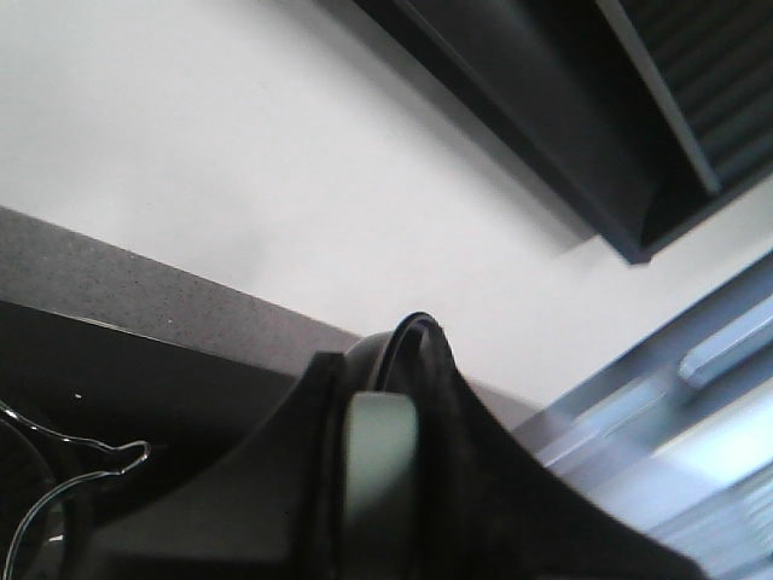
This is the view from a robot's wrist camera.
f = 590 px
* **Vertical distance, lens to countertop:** 34 cm
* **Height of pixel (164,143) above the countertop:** 12 cm
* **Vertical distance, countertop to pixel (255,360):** 0 cm
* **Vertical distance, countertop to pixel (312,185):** 16 cm
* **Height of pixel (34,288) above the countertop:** 0 cm
